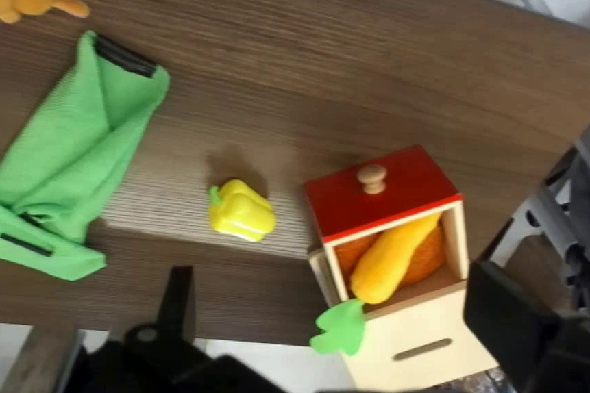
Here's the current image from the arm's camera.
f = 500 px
**The yellow pepper width?
[A] 6 cm
[B] 4 cm**
A

